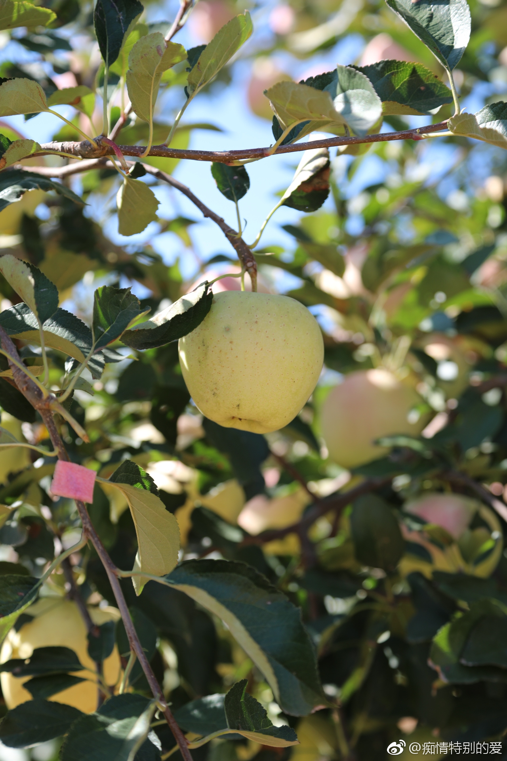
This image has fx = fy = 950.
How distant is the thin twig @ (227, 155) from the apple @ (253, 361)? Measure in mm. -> 108 mm
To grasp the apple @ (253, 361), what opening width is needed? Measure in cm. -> 8.0 cm
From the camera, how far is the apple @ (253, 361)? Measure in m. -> 0.512 m
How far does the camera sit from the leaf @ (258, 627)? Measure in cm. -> 46.8 cm
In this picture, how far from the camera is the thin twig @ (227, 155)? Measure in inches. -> 19.4 in
